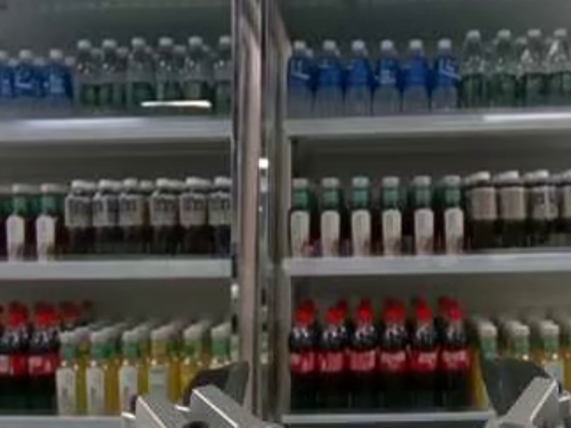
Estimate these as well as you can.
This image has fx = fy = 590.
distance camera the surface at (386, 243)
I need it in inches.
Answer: 52.9
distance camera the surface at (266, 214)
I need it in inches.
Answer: 50.5
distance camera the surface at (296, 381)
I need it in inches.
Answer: 51.8
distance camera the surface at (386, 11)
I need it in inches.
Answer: 63.3
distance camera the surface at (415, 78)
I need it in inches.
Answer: 55.4
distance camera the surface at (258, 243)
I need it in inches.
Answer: 49.8
